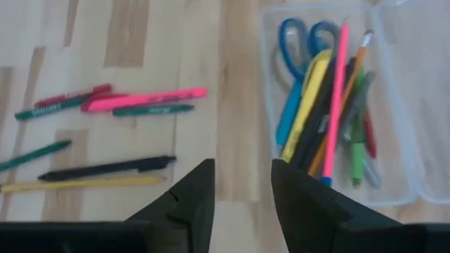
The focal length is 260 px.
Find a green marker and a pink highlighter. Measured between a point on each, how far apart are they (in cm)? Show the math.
Green marker: at (61, 145), depth ≈ 27.6 cm
Pink highlighter: at (105, 102), depth ≈ 28.1 cm
Offset in the image plane ≈ 6.5 cm
Depth offset = 28.1 - 27.6 = 0.5 cm
Total distance = √(offset in the image plane² + depth offset²) = √(6.5² + 0.5²) = 6.5 cm
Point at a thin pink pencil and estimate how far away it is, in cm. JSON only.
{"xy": [344, 27], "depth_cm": 25.6}
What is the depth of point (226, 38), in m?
0.307
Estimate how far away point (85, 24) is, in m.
0.314
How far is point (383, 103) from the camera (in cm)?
28.5
